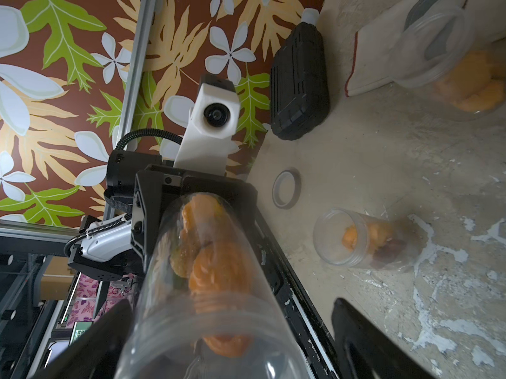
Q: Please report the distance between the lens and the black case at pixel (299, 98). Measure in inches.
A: 17.8 in
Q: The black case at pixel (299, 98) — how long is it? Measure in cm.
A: 25.1 cm
